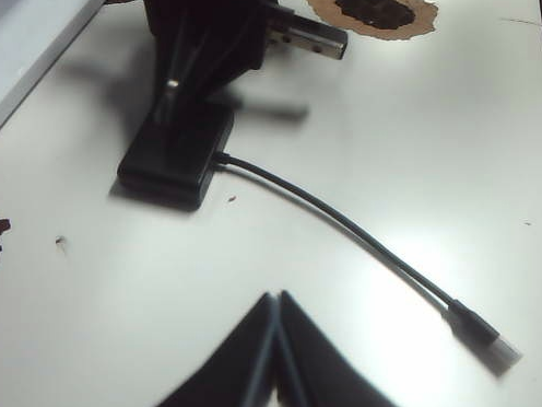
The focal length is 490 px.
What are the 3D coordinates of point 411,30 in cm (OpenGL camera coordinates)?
(11.0, 13.6, -38.5)

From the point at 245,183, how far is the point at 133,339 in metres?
0.109

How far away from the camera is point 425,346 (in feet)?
0.833

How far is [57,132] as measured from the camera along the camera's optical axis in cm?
32.6

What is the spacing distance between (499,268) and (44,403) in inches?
9.62

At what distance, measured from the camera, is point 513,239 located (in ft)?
0.943

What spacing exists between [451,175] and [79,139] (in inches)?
9.43

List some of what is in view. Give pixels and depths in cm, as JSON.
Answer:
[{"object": "box", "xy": [173, 154], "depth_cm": 29.0}]

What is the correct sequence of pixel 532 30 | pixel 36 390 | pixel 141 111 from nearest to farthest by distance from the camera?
pixel 36 390 < pixel 141 111 < pixel 532 30

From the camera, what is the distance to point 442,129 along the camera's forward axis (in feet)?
1.085

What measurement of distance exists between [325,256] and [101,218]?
13.2cm

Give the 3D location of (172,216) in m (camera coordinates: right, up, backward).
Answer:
(-0.058, -0.007, -0.292)

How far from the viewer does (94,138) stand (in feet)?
1.061

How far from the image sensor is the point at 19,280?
273 millimetres

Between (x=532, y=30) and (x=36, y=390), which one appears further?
(x=532, y=30)

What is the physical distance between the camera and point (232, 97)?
0.341m

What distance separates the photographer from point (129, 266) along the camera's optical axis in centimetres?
27.7

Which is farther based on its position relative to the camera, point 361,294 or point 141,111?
point 141,111
